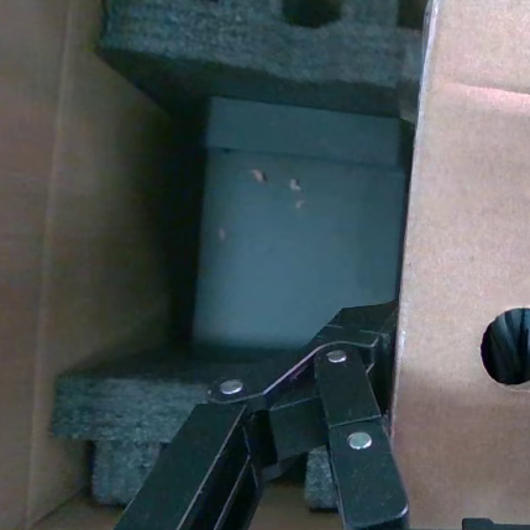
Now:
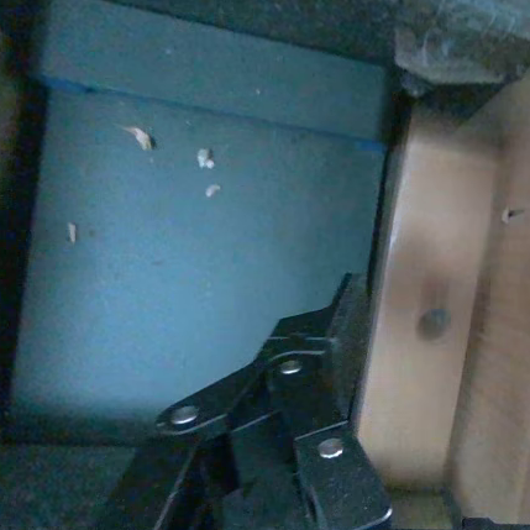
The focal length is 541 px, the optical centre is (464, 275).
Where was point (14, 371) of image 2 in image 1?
[194, 318]
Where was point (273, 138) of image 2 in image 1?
[335, 169]
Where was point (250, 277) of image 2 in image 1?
[325, 257]
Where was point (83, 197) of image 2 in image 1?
[227, 213]
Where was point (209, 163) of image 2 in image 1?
[297, 187]
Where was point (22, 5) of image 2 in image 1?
[194, 107]
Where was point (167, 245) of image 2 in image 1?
[275, 239]
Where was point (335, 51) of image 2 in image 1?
[368, 113]
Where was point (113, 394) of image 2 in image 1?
[248, 332]
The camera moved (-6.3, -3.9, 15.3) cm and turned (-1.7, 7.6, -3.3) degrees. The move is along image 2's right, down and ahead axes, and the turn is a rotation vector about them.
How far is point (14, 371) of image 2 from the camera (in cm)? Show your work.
Match in image 1: (194, 318)
Lens distortion: too large to triangulate
Estimated depth ≈ 26.5 cm
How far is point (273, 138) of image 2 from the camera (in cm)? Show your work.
Match in image 1: (335, 169)
Lens distortion: small
With the camera's turn undone = (335, 169) rotated by (1.7, -7.6, 3.3) degrees = (262, 138)
Shift in x = 262 - 273 = -11 px
Pixels from centre = 262 - 464 = -202 px
Depth = (focal length × move right - pixels from centre × move ahead) / shift = (541 × (-6.3) - (-202) × 15.3) / (-11) = (-3408.3 - (-3090.6)) / (-11) = -317.7 / (-11) = 28.9 cm
